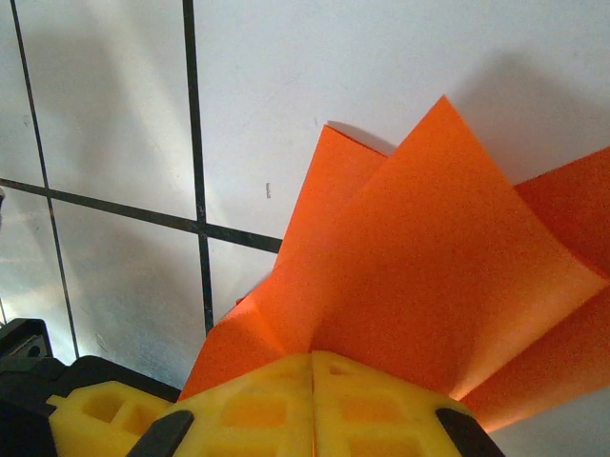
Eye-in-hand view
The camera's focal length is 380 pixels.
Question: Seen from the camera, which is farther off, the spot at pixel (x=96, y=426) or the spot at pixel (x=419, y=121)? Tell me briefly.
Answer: The spot at pixel (x=96, y=426), by depth.

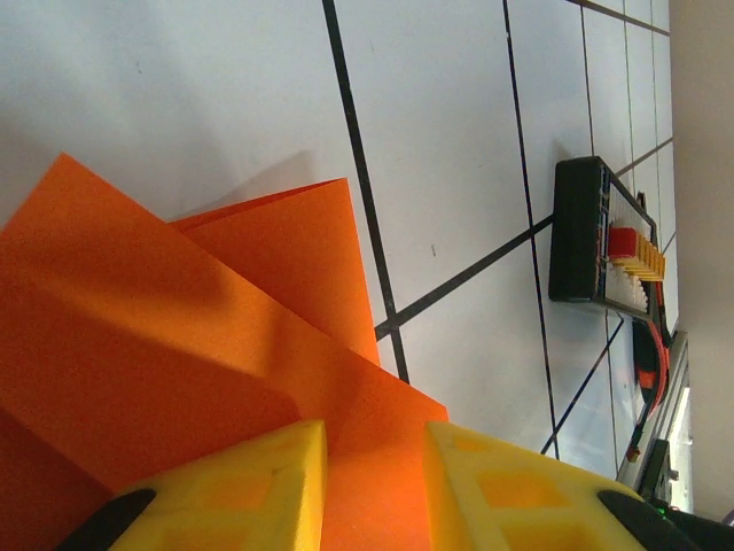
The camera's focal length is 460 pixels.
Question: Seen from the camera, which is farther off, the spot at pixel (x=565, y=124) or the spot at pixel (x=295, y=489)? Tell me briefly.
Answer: The spot at pixel (x=565, y=124), by depth.

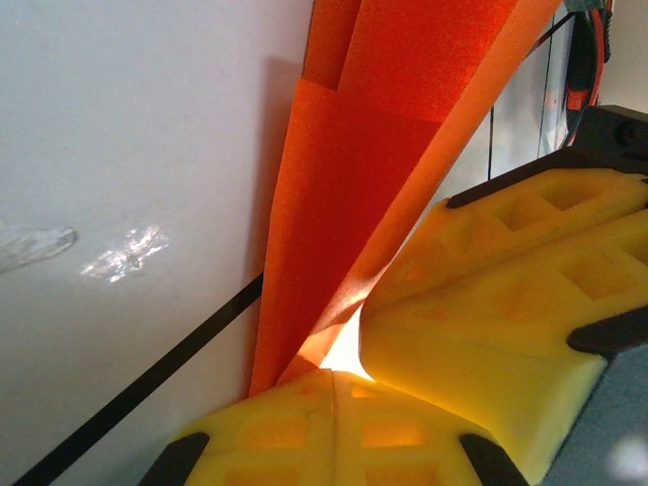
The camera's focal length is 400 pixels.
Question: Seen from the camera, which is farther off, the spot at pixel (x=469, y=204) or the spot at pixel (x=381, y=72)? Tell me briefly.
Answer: The spot at pixel (x=469, y=204), by depth.

